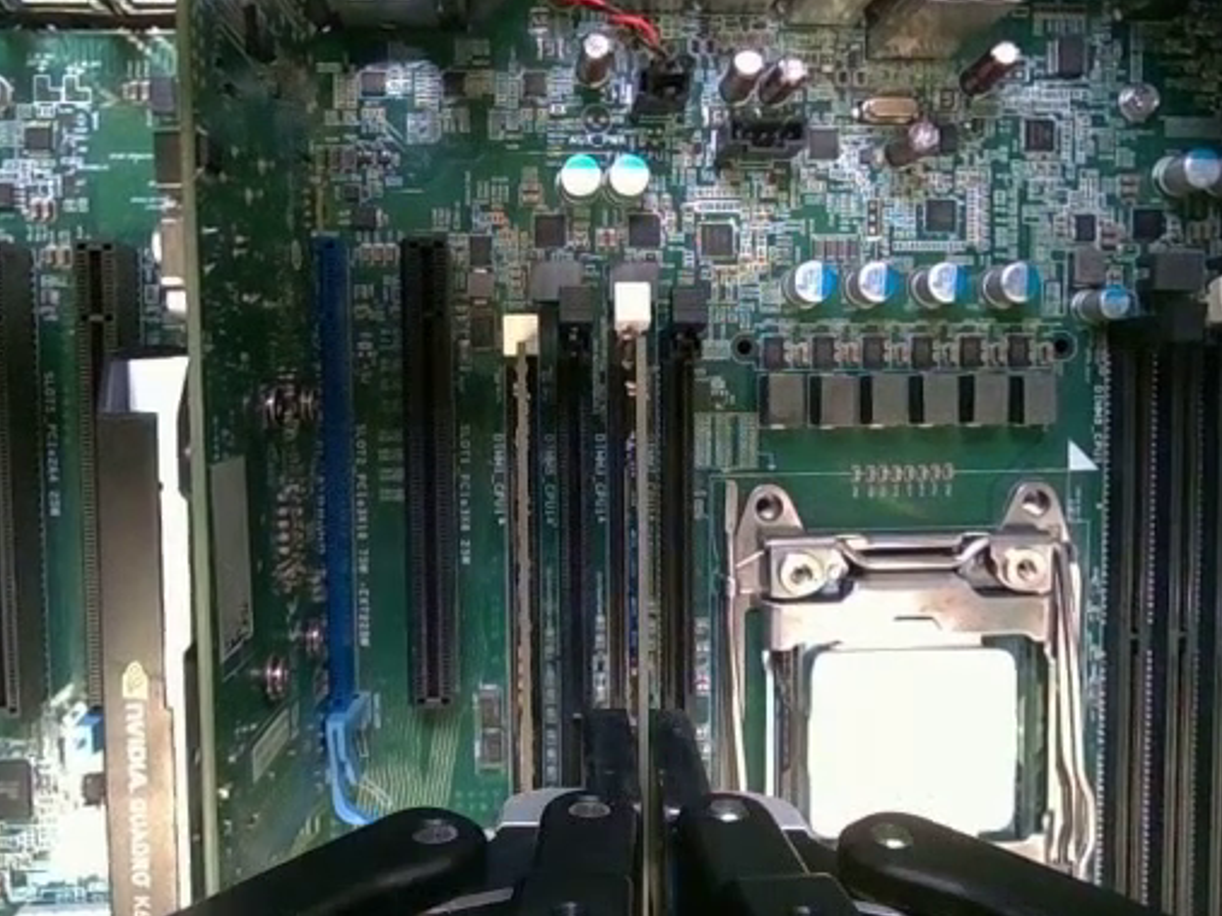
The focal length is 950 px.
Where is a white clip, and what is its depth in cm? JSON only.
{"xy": [632, 302], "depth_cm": 17.1}
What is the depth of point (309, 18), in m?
0.173
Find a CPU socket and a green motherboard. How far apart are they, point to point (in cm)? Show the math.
CPU socket: pixel (907, 678), depth ≈ 18.9 cm
Green motherboard: pixel (907, 225), depth ≈ 19.2 cm
Gap in the image plane ≈ 9.1 cm
Depth gap = 19.2 - 18.9 = 0.3 cm
Total distance = √(gap in the image plane² + depth gap²) = √(9.1² + 0.3²) = 9.1 cm
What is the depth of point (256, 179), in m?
0.139
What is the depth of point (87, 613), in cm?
17.9
